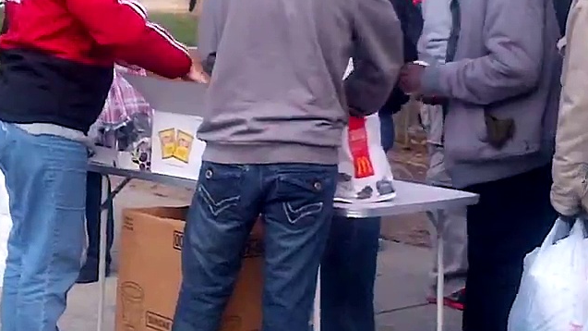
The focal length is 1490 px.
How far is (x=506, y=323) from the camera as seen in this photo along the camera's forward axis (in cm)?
550

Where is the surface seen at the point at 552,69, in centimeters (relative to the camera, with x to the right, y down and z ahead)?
(90, -33, 521)

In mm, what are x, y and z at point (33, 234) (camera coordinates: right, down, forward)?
(-898, 238, 5123)

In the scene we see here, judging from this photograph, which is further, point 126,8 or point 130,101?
point 130,101

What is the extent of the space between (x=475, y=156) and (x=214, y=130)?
1160 millimetres

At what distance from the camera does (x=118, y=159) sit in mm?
5524

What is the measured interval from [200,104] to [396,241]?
412 centimetres

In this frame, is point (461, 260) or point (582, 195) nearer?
point (582, 195)

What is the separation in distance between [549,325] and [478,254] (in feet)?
3.47

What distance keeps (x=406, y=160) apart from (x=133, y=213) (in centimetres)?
690

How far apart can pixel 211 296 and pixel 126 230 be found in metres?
0.71

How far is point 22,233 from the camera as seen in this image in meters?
5.15

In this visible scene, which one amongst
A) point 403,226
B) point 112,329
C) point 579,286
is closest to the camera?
point 579,286

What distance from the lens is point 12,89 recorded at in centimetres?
503

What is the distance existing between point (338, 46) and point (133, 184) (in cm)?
578

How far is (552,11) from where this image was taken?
525 cm

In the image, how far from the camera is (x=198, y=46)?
4704 mm

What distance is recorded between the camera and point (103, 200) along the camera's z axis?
6.53 metres

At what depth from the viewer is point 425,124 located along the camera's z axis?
7981 mm

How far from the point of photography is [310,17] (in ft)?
14.4

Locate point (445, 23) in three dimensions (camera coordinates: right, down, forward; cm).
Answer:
(74, -69, 726)

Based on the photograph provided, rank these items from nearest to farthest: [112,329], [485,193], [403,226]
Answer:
[485,193], [112,329], [403,226]

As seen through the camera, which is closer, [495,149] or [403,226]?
[495,149]
